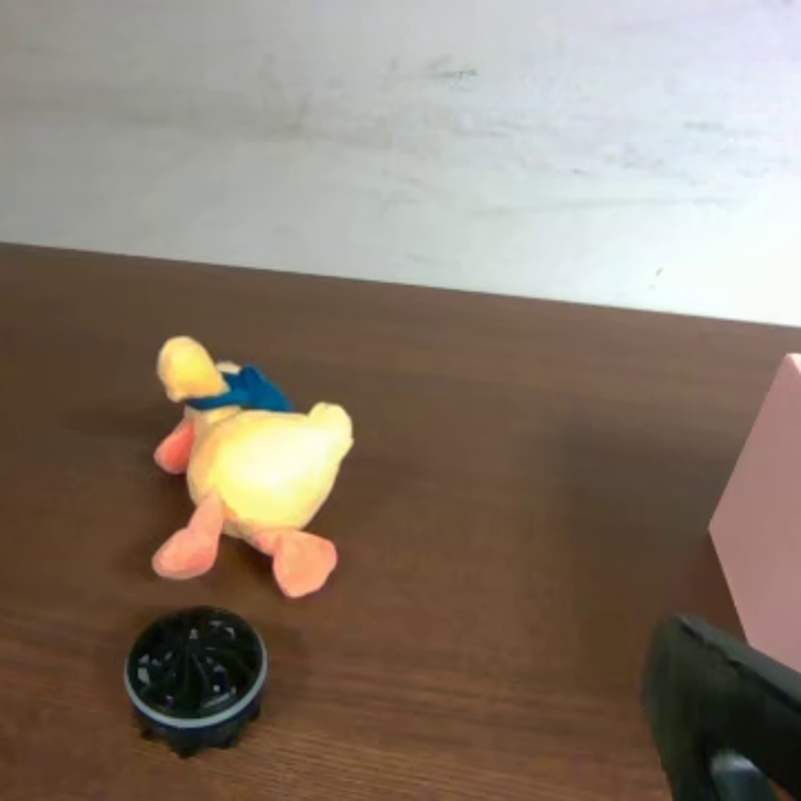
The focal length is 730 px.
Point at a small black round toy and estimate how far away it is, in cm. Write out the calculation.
Pixel: (196, 668)
Endpoints: (183, 610), (213, 747)
Apparent size = √((213 - 183)² + (747 - 610)²) = 140 px
Physical size ≈ 5.0 cm
Distance = focal length · physical size / apparent size = 730 · 5.0 / 140 = 26.1 cm
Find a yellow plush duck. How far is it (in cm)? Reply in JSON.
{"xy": [254, 452], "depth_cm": 32.3}
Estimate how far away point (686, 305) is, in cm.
57.9
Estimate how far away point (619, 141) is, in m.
0.527
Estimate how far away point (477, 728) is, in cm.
27.1
